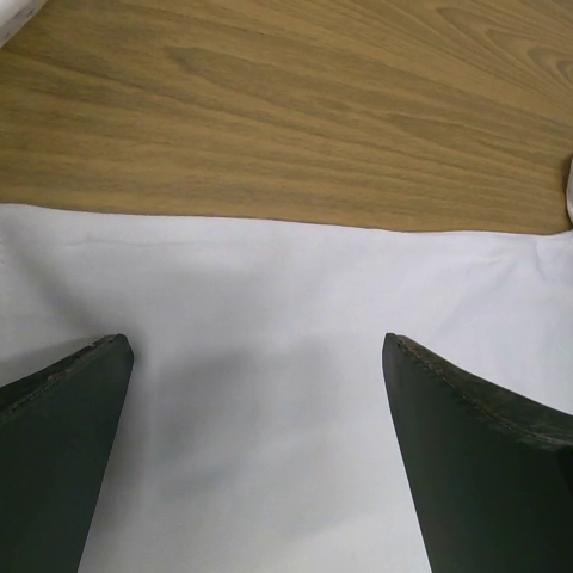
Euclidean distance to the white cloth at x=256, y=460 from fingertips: 5.3 centimetres
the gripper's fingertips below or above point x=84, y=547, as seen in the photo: above
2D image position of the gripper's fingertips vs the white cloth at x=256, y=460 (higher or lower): higher
